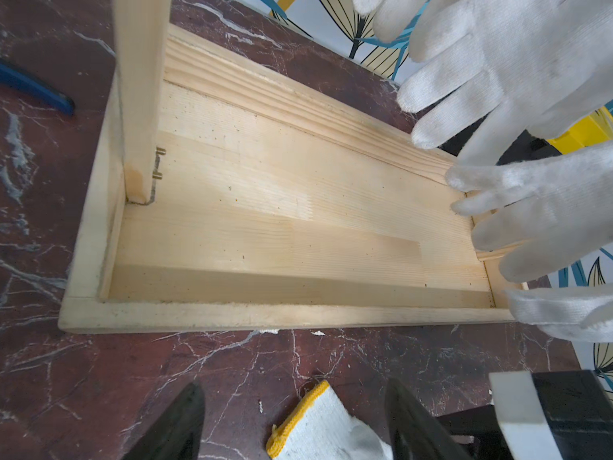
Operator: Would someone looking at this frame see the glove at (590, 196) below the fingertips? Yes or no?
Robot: No.
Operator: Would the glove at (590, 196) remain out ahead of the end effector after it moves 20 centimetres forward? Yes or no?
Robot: no
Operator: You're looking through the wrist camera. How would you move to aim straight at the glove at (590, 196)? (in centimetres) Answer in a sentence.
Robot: It needs 19.6 centimetres right and 3.1 centimetres up.
